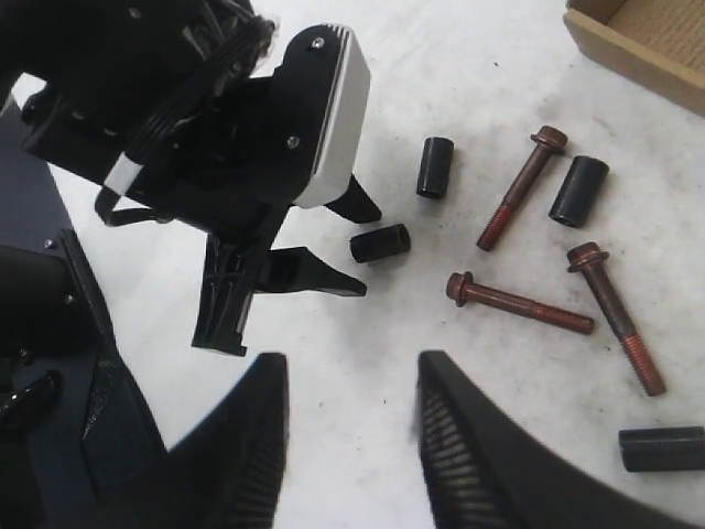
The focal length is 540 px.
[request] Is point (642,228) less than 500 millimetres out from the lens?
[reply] Yes
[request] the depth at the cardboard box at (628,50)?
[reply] 250 millimetres
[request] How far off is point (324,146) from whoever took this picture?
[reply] 192 millimetres
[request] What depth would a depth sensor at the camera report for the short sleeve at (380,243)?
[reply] 322 millimetres
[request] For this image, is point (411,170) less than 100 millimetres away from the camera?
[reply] No
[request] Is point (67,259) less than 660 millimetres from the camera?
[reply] Yes
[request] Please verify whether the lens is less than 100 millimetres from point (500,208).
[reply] No
